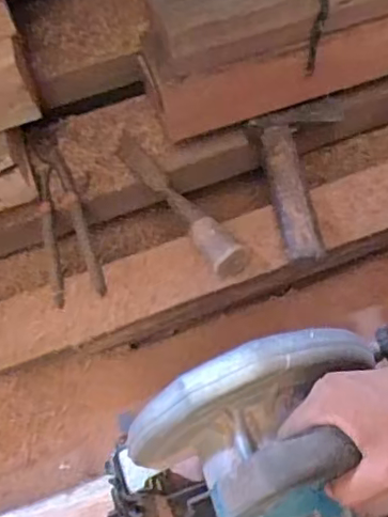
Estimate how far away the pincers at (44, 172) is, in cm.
71.1
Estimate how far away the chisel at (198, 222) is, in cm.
71.0
